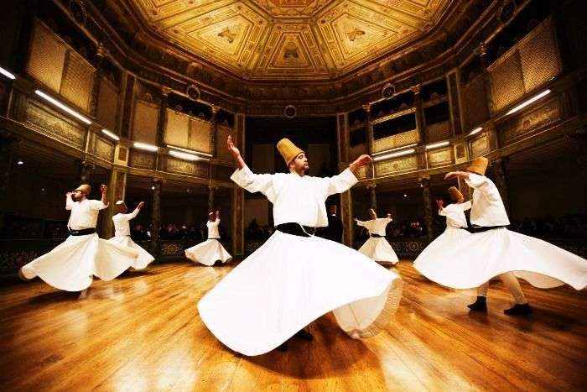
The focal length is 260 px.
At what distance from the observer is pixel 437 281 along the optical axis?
291cm

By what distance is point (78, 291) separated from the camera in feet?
11.8

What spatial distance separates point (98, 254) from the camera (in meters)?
4.10

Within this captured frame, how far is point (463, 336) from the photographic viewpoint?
1.97 metres

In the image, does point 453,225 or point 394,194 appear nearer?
point 453,225

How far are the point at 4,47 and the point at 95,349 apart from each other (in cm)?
626

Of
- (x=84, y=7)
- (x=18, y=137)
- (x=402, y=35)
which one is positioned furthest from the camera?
(x=402, y=35)

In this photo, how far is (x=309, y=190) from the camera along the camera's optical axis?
7.03 feet

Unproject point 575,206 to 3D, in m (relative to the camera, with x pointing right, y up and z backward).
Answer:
(9.38, -0.33, -8.79)

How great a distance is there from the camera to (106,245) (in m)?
4.35

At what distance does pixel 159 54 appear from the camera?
928cm

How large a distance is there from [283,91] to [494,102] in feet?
25.3

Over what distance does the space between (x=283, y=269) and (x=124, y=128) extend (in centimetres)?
879

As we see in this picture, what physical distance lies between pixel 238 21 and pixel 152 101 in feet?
13.3

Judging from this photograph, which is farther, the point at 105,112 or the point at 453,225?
the point at 105,112

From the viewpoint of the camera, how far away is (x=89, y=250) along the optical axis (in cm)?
388

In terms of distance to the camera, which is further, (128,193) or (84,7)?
(128,193)

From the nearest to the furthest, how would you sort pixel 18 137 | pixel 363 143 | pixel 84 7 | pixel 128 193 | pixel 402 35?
pixel 18 137, pixel 84 7, pixel 402 35, pixel 363 143, pixel 128 193

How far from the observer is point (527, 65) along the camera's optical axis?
6367 millimetres

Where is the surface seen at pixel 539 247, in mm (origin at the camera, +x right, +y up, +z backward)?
(2329, -484, -2502)

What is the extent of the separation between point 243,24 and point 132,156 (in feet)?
18.5

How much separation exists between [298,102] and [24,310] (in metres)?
10.9

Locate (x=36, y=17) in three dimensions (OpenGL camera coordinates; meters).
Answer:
(-5.29, 3.68, -5.44)
